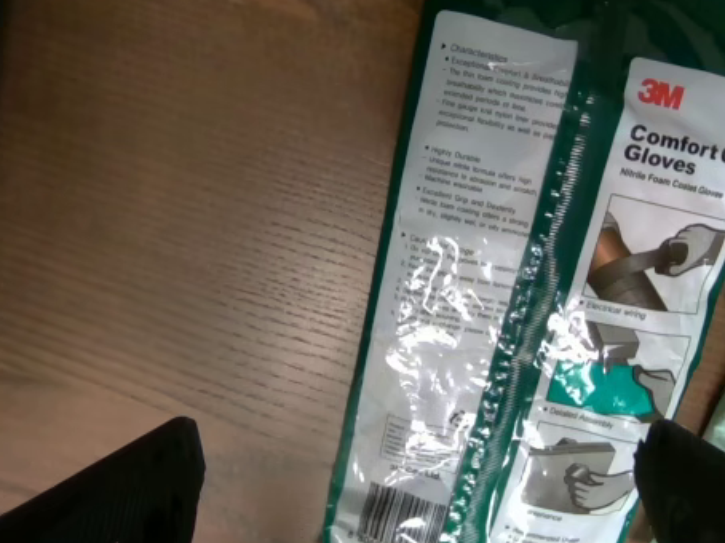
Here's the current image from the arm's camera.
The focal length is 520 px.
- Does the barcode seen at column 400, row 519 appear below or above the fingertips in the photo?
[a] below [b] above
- [a]
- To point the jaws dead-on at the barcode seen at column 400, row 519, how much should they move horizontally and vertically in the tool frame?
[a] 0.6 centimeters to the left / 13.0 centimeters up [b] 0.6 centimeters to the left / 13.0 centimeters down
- [b]
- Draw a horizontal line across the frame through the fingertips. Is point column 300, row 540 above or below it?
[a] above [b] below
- [b]
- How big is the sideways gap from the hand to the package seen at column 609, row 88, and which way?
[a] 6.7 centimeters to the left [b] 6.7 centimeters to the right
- [b]
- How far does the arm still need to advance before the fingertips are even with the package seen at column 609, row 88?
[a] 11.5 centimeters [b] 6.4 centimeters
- [a]
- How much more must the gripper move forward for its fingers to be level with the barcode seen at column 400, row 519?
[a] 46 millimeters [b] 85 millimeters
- [b]
